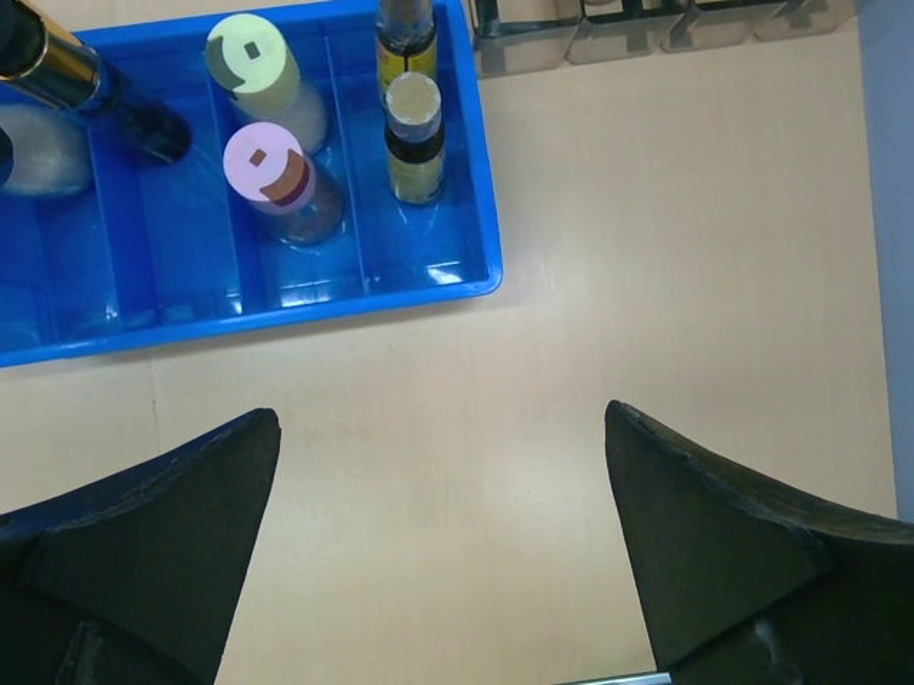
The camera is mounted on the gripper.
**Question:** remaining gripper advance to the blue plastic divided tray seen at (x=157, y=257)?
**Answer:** The blue plastic divided tray seen at (x=157, y=257) is 0.246 meters ahead.

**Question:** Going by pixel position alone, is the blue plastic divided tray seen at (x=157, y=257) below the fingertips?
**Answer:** No.

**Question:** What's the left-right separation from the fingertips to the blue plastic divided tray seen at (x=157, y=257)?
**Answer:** Around 0.223 meters left.

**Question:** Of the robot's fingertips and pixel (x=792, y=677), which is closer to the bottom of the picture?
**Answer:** Pixel (x=792, y=677) is closer to the bottom edge than the robot's fingertips.

